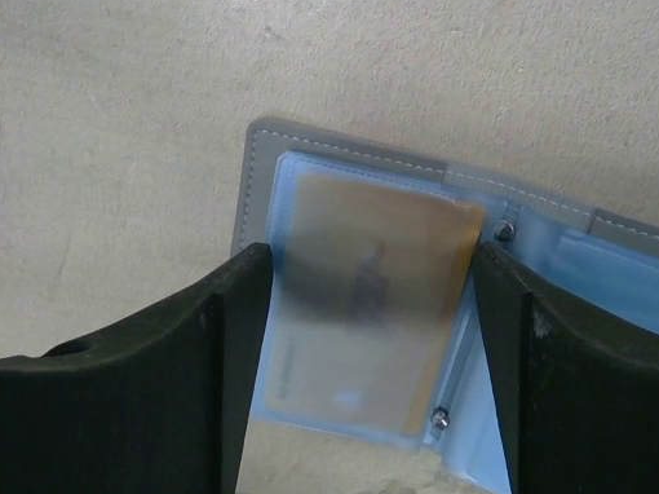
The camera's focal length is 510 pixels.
Check whether the card holder at (392, 371) sits less than 0.1 m away from the jaw tips. Answer: Yes
Tell me the distance from the viewpoint to the gold card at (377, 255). [metres] Answer in a sentence. Answer: The range from the camera to the gold card is 0.152 m.
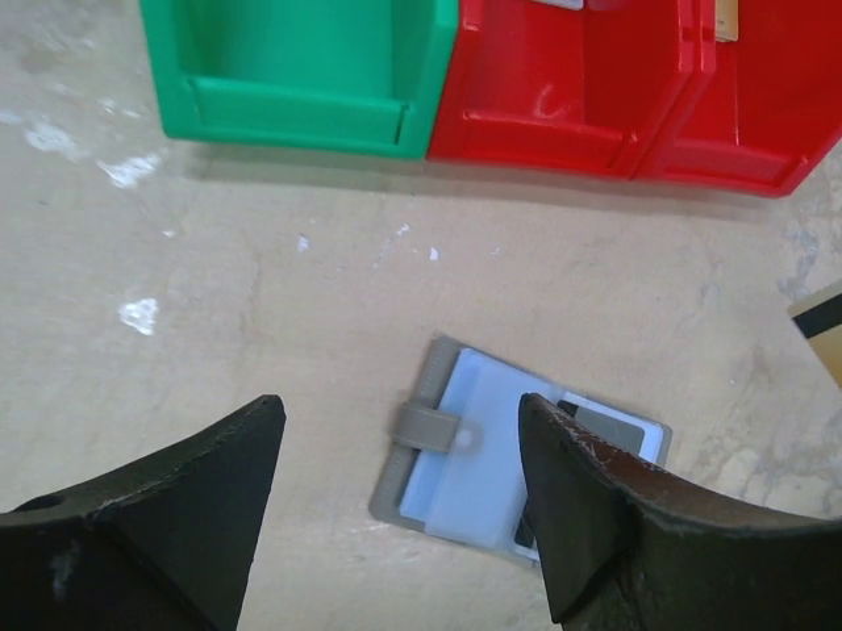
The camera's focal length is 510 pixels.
Check whether the green bin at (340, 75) sits less than 0.4 m away from the jaw tips. Answer: Yes
